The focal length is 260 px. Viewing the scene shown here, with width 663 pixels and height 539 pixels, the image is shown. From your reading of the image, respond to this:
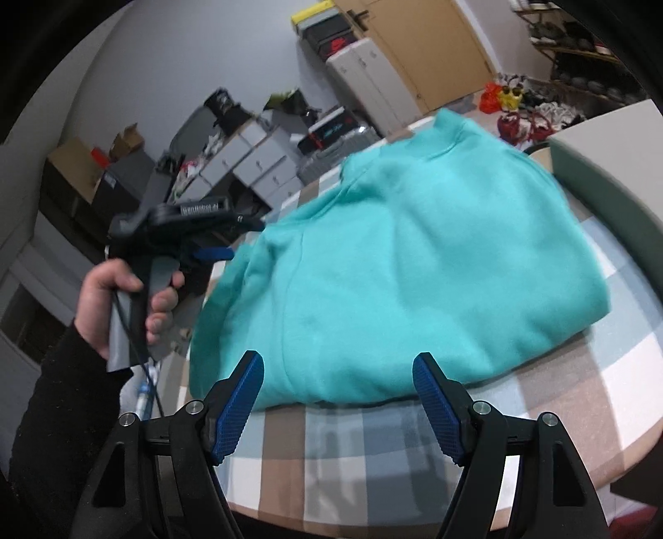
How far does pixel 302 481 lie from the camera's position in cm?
18.4

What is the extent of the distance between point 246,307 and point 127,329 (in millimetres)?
163

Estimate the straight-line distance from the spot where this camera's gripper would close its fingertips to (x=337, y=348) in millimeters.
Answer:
58

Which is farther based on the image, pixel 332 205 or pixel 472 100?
pixel 472 100

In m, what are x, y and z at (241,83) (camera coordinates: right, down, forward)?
(-0.668, -1.406, 1.275)

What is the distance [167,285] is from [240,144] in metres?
1.435

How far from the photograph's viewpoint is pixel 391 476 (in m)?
0.149

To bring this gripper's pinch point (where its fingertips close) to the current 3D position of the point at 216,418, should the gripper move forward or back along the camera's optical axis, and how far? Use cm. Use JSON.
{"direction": "back", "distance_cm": 6.2}

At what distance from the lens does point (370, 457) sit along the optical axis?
169mm

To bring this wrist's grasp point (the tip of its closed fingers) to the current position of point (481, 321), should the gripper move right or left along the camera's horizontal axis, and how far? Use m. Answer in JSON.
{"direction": "right", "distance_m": 0.087}

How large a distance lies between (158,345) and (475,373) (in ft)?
0.797

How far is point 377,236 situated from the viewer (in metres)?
0.229

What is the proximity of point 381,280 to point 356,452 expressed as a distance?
0.146 meters

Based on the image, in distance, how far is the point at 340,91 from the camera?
4.602ft

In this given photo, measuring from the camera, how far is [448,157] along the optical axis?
22.1cm

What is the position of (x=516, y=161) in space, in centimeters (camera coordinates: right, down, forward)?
(14.7, -10.1, 15.2)

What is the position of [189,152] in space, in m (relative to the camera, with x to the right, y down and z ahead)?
(-1.137, -1.016, 1.522)

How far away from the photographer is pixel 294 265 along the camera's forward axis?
0.871 feet

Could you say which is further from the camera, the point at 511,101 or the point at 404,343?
the point at 511,101

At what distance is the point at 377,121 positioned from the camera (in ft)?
3.883

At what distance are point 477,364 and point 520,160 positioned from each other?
0.167 metres

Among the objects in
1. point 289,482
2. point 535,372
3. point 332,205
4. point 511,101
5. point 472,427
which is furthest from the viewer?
point 511,101

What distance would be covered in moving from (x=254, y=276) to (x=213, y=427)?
0.859ft

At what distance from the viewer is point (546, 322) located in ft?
0.355

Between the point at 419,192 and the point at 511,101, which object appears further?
the point at 511,101

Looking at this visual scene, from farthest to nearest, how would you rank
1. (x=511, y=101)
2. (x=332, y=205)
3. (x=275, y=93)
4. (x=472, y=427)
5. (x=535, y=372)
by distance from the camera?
(x=275, y=93), (x=511, y=101), (x=332, y=205), (x=535, y=372), (x=472, y=427)

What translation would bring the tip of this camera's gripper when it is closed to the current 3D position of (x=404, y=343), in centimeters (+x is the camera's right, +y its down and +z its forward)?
(4.4, 0.2, 3.5)
